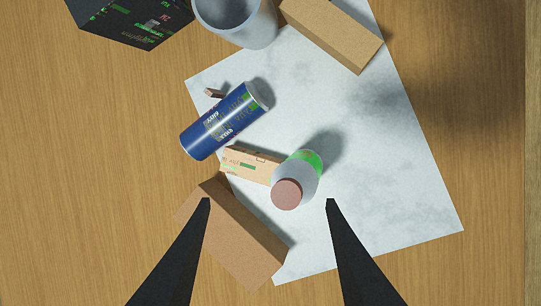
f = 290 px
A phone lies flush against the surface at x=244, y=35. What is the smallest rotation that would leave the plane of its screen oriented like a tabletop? 89 deg
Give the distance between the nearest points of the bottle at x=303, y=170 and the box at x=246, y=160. 6 millimetres
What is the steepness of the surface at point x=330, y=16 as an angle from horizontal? 0 deg
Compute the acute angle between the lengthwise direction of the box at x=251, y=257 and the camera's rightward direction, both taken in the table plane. 41 deg
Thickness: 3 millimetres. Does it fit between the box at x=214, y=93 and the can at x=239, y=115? yes
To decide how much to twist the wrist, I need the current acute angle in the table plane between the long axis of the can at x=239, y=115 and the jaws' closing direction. 37 deg
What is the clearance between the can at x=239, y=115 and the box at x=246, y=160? 4 millimetres
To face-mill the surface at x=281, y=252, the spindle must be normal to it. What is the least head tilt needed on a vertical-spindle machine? 90 deg
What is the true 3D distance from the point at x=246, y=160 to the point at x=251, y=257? 138 millimetres
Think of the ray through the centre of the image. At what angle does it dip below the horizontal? 75 deg
